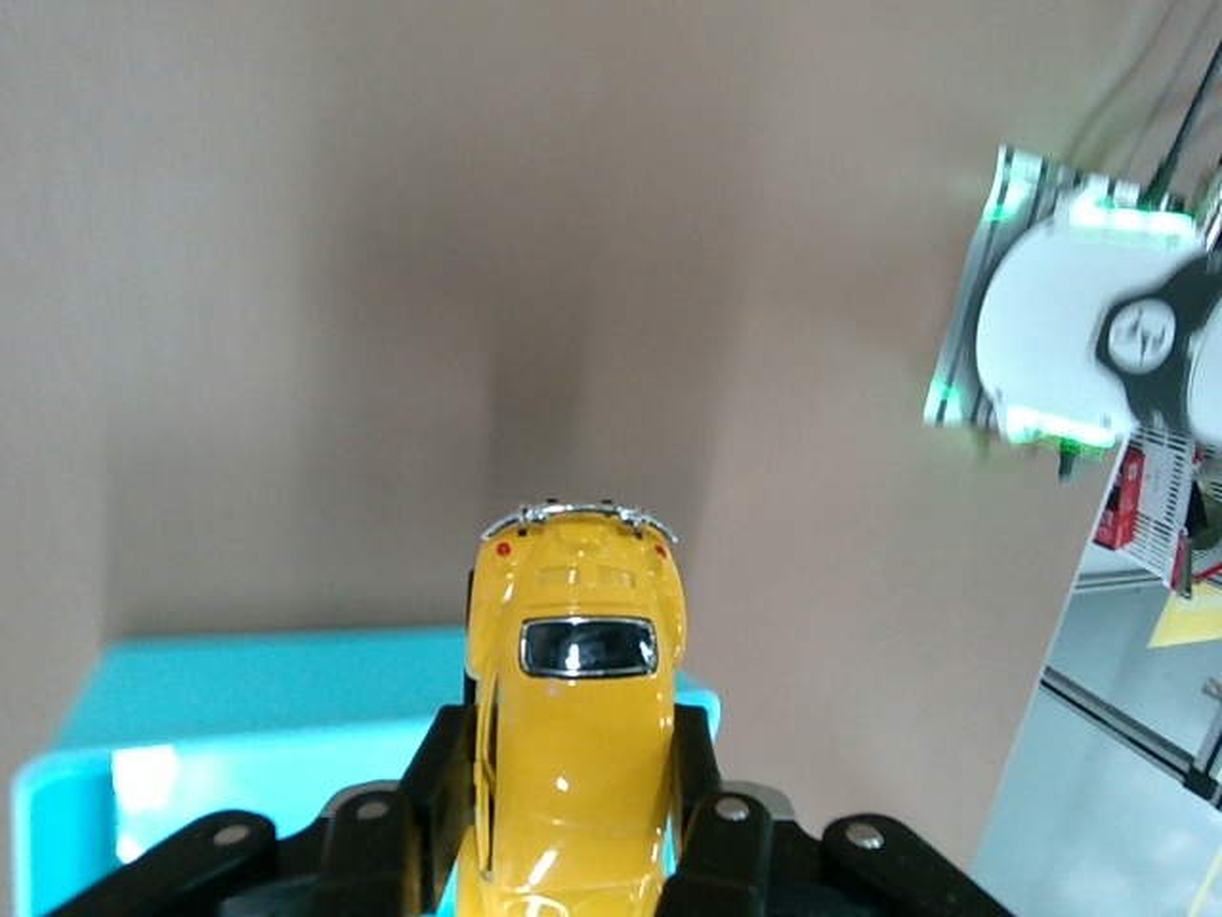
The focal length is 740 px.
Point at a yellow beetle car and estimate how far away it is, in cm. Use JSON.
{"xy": [579, 612], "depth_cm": 14.5}
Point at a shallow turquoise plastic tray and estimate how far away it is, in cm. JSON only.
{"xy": [193, 726], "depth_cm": 27.9}
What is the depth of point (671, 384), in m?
0.44
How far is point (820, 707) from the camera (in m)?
0.58
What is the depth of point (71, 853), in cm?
29.6
